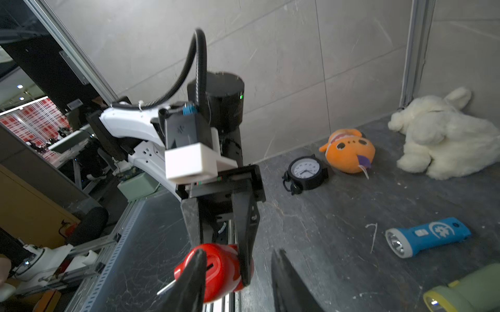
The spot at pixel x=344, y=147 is 3.5 in above the table.
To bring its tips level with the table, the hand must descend 13.6 in.
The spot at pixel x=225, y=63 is 13.8 in above the table.
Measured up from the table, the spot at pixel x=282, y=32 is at 14.1 in.
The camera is 17.1 in above the table.
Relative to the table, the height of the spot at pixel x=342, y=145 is 3.5 in.
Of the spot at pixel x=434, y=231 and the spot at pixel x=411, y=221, the spot at pixel x=434, y=231 is higher.
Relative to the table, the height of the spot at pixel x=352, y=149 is 3.4 in.
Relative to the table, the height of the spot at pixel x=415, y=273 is 0.0 in.
